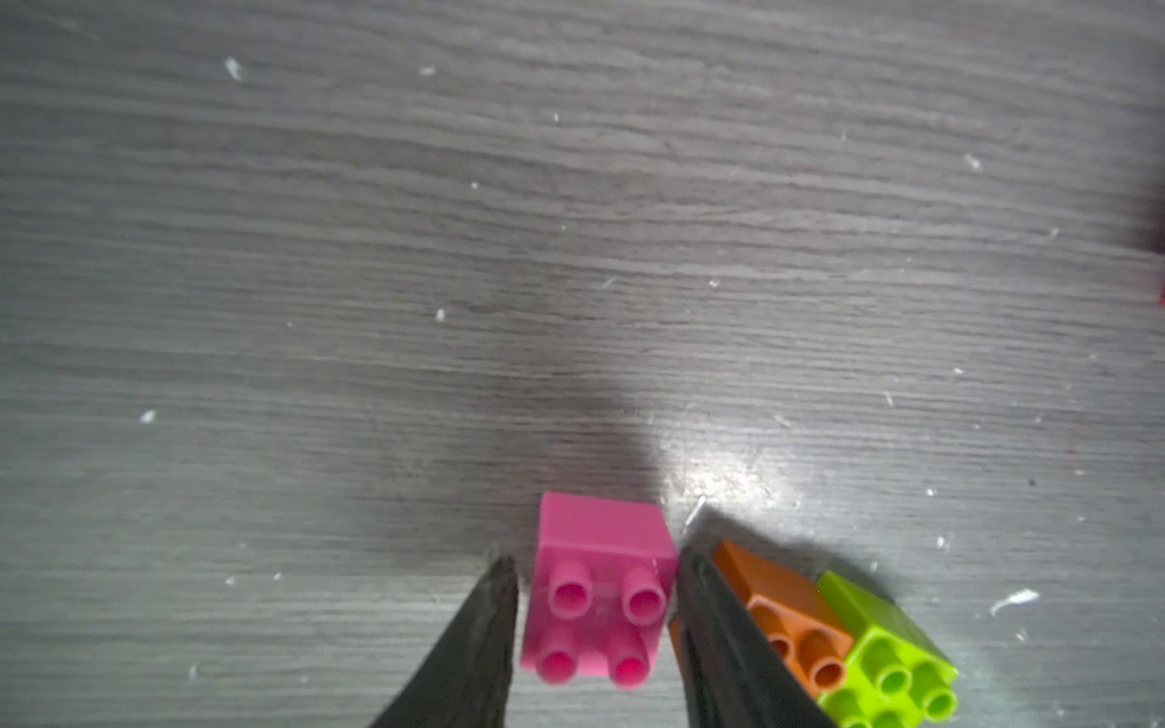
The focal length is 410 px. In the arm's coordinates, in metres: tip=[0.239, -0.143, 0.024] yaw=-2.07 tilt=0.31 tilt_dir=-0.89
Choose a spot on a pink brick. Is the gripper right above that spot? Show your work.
Pink brick: pixel (599, 599)
Spot straight below the gripper: (593, 581)
Offset right in the image ≈ 0.000 m
Offset up in the image ≈ 0.001 m
Image right, in the arm's axes = (cos(yaw), sin(yaw)) = (cos(-2.07), sin(-2.07)) = (-0.479, -0.878)
Image up, in the arm's axes = (-sin(yaw), cos(yaw)) = (0.878, -0.479)
Move = offset right × image right + offset up × image up = 0.000 × (-0.479, -0.878) + 0.001 × (0.878, -0.479) = (0.001, 0.000) m
New position = tip + move = (0.239, -0.143) + (0.001, 0.000) = (0.240, -0.143) m
Distance to move = √(0.001² + 0.000²) = 0.001 m
Lined up (within 0.02 m)? 0.001 < 0.02, so yes
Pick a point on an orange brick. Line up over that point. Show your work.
Orange brick: pixel (789, 604)
Spot straight below the gripper: (593, 581)
Offset right in the image ≈ 0.047 m
Offset up in the image ≈ -0.007 m
Image right, in the arm's axes = (cos(yaw), sin(yaw)) = (cos(-2.07), sin(-2.07)) = (-0.479, -0.878)
Image up, in the arm's axes = (-sin(yaw), cos(yaw)) = (0.878, -0.479)
Move = offset right × image right + offset up × image up = 0.047 × (-0.479, -0.878) + (-0.007) × (0.878, -0.479) = (-0.029, -0.038) m
New position = tip + move = (0.239, -0.143) + (-0.029, -0.038) = (0.210, -0.181) m
Distance to move = √((-0.029)² + (-0.038)²) = 0.048 m
Lined up before the move (within 0.02 m)? 0.048 ≥ 0.02, so no
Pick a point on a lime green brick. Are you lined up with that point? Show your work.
Lime green brick: pixel (882, 654)
Spot straight below the gripper: (593, 581)
Offset right in the image ≈ 0.071 m
Offset up in the image ≈ -0.019 m
Image right, in the arm's axes = (cos(yaw), sin(yaw)) = (cos(-2.07), sin(-2.07)) = (-0.479, -0.878)
Image up, in the arm's axes = (-sin(yaw), cos(yaw)) = (0.878, -0.479)
Move = offset right × image right + offset up × image up = 0.071 × (-0.479, -0.878) + (-0.019) × (0.878, -0.479) = (-0.051, -0.053) m
New position = tip + move = (0.239, -0.143) + (-0.051, -0.053) = (0.188, -0.196) m
Distance to move = √((-0.051)² + (-0.053)²) = 0.074 m
Lined up (within 0.02 m)? 0.074 ≥ 0.02, so no
